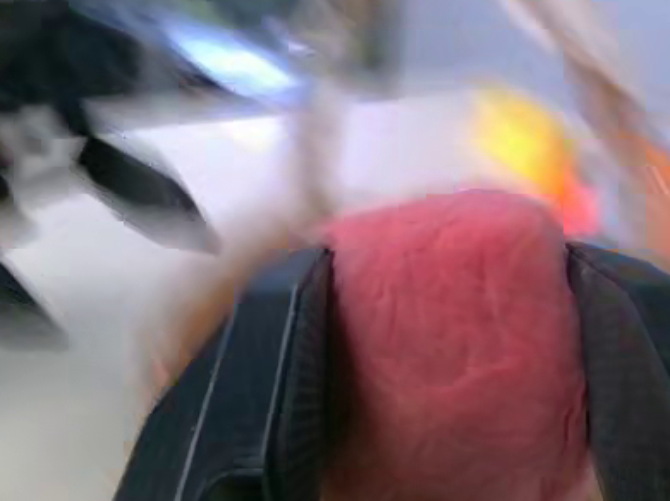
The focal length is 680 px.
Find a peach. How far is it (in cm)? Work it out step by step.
Location: (450, 374)
Endpoints: (335, 404), (586, 414)
Size in the image = √((586 − 335)² + (414 − 404)²) = 251 px
True size ≈ 3.1 cm
Depth = focal length × true size / size in the image = 680 × 3.1 / 251 = 8.4 cm
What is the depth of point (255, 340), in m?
0.07
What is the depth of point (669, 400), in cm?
6.3
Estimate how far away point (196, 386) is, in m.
0.07
